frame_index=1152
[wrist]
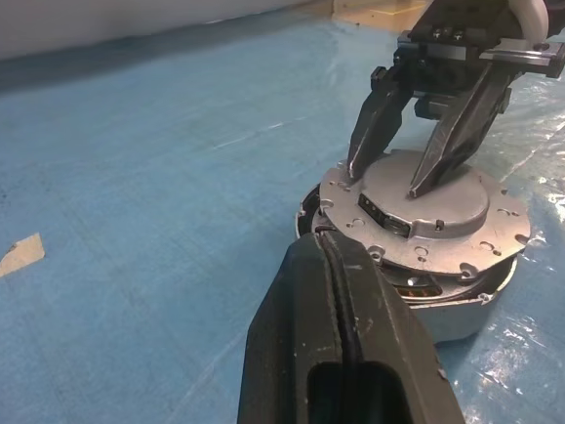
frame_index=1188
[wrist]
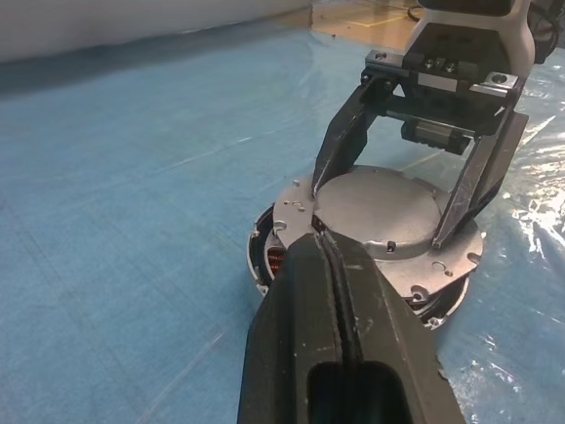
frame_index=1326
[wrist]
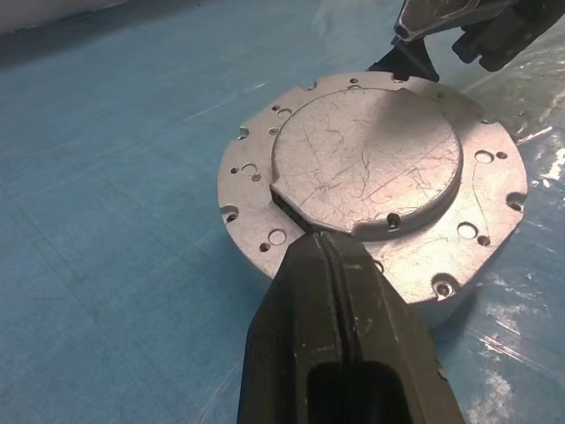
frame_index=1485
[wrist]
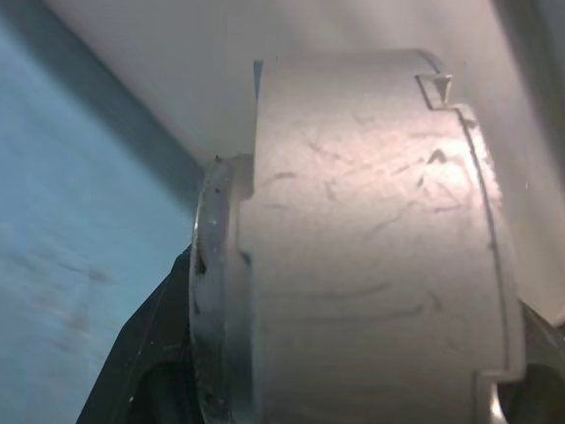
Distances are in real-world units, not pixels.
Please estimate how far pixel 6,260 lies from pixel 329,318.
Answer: 18.8 cm
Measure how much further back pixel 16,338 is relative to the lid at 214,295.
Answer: 9.6 cm
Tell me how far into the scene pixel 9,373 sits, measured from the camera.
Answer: 14.6 cm
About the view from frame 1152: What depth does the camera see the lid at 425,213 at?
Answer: 15.1 cm
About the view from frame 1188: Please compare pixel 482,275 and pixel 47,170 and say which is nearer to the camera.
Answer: pixel 482,275
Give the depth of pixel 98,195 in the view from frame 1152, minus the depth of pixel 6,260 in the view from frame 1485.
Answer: 7.6 cm
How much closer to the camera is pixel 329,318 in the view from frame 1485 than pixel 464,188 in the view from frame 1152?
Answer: 10.7 cm
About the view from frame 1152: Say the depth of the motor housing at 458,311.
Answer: 13.8 cm
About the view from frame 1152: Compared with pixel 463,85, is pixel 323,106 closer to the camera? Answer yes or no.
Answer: no
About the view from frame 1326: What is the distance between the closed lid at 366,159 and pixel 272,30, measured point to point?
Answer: 32.7 cm
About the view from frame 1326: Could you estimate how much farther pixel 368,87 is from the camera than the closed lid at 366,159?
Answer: 2.4 cm
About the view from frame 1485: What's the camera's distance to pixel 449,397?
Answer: 5.7 cm
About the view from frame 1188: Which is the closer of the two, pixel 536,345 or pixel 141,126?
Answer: pixel 536,345
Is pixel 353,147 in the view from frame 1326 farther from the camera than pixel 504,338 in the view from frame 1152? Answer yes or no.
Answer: no
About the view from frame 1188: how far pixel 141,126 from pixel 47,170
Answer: 9.6 cm
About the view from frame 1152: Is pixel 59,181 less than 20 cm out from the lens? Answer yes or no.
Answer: no
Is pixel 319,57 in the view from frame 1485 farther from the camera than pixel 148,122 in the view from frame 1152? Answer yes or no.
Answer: no
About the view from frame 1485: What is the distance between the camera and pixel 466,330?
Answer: 5.7 cm
